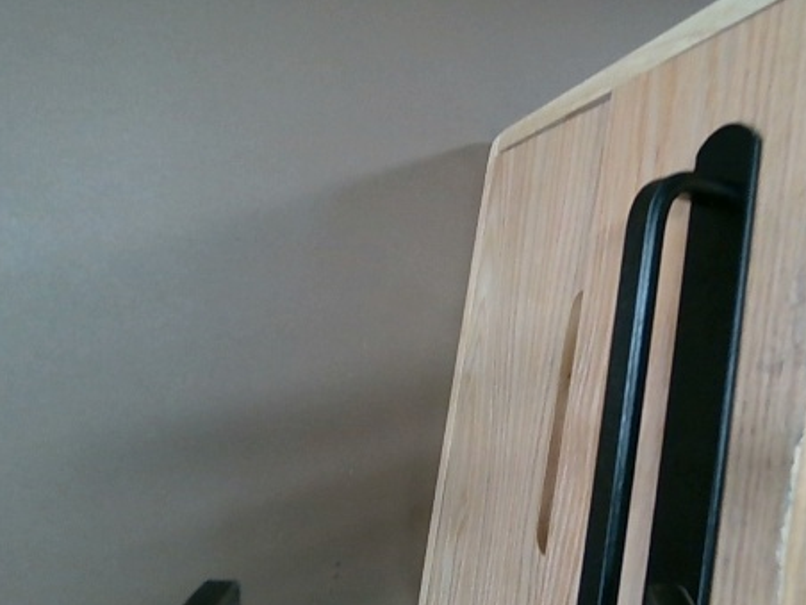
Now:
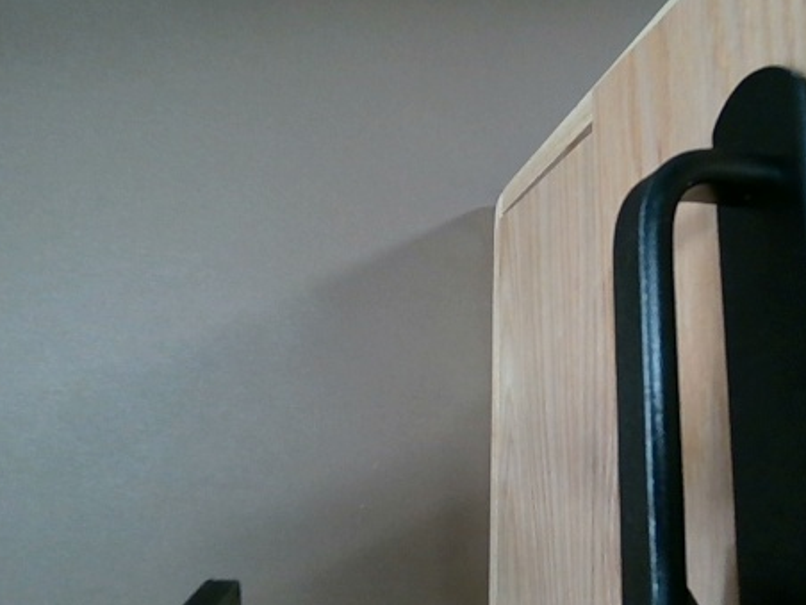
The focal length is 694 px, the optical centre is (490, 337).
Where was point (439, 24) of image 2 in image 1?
out of view
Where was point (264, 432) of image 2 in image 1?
[277, 304]
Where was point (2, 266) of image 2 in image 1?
[69, 128]
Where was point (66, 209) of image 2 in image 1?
[128, 86]
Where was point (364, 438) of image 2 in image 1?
[358, 321]
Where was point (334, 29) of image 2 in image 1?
out of view
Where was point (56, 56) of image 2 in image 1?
out of view
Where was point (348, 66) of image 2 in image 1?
out of view
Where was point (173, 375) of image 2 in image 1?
[207, 245]
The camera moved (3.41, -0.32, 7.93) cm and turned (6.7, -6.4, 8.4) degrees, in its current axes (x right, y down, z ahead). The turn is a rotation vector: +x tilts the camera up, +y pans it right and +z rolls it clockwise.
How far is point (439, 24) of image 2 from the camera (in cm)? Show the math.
In image 1: out of view, so can't triangulate
Estimated depth ≈ 39.3 cm
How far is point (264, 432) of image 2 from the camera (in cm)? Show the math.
In image 1: (277, 304)
Lens distortion: small
Without the rotation = (277, 304) rotated by (-6.7, 6.4, -8.4) degrees = (362, 410)
Disparity in x = 362 - 264 = 98 px
Pixels from centre = 362 - 490 = -128 px
Depth = (focal length * move right - pixels from centre * move ahead) / disparity = (694 * 3.41 - (-128) * 7.93) / 98 = (2366.54 - (-1015.04)) / 98 = 3381.58 / 98 = 34.5 cm
